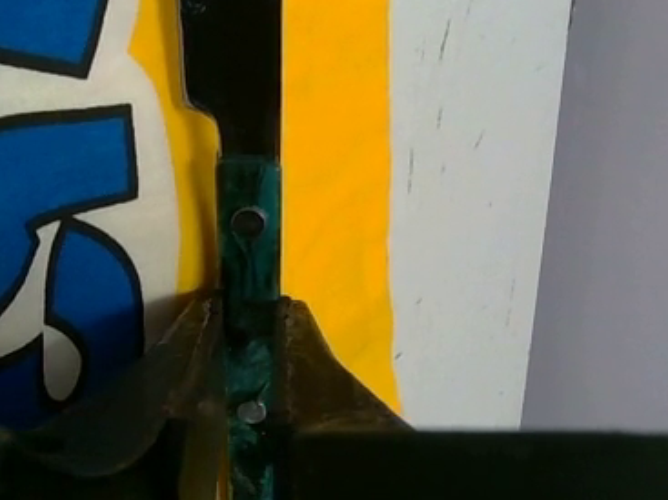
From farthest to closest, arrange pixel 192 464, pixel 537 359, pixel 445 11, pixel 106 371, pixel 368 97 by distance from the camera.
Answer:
1. pixel 537 359
2. pixel 445 11
3. pixel 368 97
4. pixel 106 371
5. pixel 192 464

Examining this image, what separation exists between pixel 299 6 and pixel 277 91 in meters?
0.034

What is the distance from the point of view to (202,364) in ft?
0.345

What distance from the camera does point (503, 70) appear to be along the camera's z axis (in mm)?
295

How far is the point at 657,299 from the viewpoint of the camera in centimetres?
45.6

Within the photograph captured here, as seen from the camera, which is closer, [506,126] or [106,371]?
[106,371]

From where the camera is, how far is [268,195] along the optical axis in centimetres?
13.6

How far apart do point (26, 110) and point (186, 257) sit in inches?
1.86

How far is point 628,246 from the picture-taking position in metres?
0.450

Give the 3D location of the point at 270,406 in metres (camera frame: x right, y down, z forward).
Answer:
(-0.014, 0.033, 0.153)

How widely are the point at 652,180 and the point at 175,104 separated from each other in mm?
371

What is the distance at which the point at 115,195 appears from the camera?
117 millimetres

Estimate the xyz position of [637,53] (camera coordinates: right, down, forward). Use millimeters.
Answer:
(167, -109, 404)

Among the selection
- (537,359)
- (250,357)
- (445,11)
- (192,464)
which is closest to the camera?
(192,464)

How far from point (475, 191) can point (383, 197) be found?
0.339 ft

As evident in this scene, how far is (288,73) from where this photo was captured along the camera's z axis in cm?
15.4

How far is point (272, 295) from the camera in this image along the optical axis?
0.144 metres

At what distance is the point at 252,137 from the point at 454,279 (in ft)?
0.594

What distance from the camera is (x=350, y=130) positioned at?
181mm

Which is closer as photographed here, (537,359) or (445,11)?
(445,11)

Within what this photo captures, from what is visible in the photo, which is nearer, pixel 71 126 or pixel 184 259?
pixel 71 126

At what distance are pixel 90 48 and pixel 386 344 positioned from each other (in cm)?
15.0

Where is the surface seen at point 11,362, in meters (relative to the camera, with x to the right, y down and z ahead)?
(-0.049, 0.017, 0.106)
